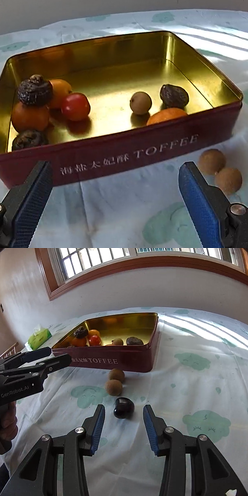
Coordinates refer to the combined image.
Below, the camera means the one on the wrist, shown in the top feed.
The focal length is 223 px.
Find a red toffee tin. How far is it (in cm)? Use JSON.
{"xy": [132, 155], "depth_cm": 17.9}
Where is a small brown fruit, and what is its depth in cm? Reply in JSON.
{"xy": [140, 103], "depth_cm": 23.5}
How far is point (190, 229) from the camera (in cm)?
14.5
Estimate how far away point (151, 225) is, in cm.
15.1
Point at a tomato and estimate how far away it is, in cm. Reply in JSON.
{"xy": [75, 106], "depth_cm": 22.9}
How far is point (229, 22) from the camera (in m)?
0.496
